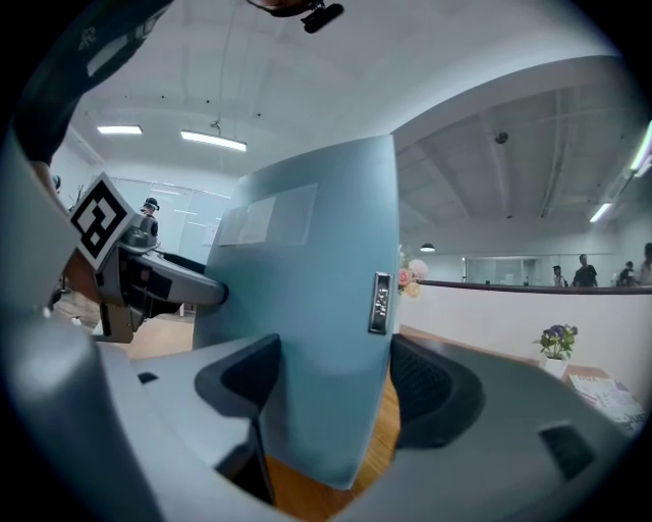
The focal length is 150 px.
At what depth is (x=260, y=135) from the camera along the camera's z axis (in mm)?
2456

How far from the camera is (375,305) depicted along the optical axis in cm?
8.2

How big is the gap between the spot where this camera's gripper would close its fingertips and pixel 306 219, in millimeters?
83

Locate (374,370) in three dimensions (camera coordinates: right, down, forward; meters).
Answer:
(0.022, 0.061, 0.071)

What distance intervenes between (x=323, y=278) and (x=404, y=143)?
153.3 cm

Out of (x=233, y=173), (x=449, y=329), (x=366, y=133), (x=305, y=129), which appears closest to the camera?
(x=449, y=329)

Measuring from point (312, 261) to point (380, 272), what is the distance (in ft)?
0.144

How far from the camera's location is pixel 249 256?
0.120 m

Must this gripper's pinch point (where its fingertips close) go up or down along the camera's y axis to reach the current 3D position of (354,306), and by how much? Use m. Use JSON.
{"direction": "up", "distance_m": 0.026}

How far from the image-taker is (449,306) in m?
0.532

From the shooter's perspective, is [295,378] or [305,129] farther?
[305,129]

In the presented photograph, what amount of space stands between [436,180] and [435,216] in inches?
77.16

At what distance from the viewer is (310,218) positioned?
10.8cm

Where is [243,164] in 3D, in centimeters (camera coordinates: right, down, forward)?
(-217.3, -230.2, 308.0)

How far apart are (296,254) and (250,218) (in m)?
0.067

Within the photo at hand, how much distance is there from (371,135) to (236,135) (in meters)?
2.967

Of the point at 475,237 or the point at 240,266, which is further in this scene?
the point at 475,237

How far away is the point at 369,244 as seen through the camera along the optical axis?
3.65 inches

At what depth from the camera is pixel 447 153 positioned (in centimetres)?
227.1

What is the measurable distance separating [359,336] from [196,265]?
23.7cm

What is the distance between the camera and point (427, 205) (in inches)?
168.52

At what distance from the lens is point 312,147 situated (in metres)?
2.701

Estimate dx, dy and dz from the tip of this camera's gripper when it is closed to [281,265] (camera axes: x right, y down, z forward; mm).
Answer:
(-30, -48, 0)

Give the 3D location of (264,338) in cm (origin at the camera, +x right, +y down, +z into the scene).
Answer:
(-3.9, 4.5, 7.6)

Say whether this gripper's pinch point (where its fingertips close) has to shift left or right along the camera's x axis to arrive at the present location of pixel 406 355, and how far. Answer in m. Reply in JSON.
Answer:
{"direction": "right", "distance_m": 0.042}

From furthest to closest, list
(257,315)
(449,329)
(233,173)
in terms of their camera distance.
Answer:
(233,173) → (449,329) → (257,315)

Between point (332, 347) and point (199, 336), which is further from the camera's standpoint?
point (199, 336)
